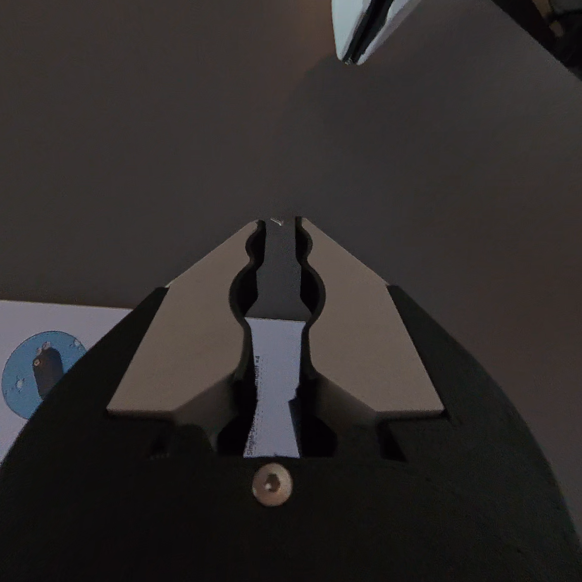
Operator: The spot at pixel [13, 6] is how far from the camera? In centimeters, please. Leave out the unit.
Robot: 18.3
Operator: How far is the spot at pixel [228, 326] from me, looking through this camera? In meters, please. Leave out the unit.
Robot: 0.084
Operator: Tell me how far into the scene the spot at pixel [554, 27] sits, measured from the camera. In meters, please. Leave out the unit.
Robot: 1.217
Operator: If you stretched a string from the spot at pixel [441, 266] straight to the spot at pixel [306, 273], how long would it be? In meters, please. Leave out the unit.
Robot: 0.106
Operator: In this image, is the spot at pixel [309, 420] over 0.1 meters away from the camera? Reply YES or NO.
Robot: YES
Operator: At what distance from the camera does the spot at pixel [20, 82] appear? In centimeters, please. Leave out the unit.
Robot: 17.8
